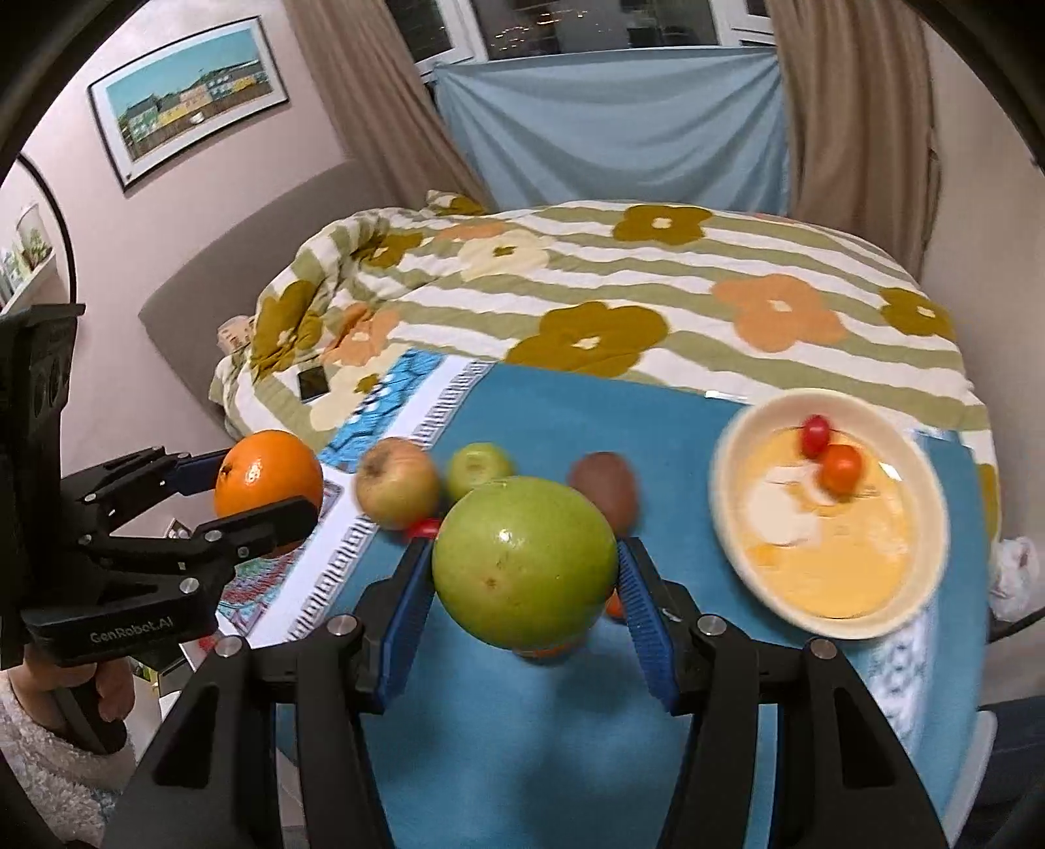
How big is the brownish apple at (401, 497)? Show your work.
True size ≈ 7.0 cm
Edges: (374, 445), (417, 526)
Apparent size = √((417 − 374)² + (526 − 445)²) = 92 px
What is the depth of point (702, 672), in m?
0.06
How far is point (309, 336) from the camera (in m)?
0.92
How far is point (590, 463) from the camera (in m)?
0.28
